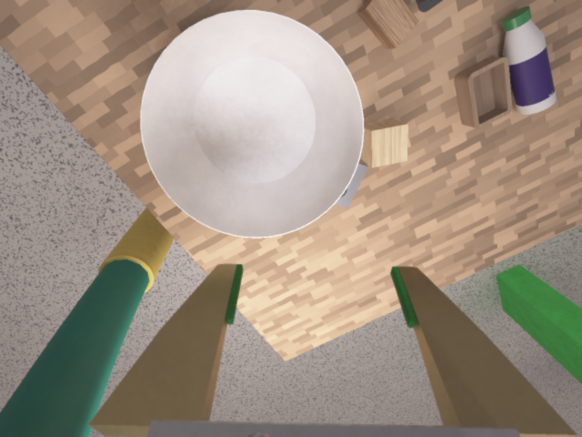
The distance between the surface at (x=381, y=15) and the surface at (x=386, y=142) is 15.5 cm.
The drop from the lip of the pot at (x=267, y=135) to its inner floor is 12.0 cm.
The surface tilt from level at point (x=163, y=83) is 82 degrees.
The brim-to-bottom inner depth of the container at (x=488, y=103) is 2.6 cm.
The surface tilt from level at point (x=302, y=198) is 76 degrees.
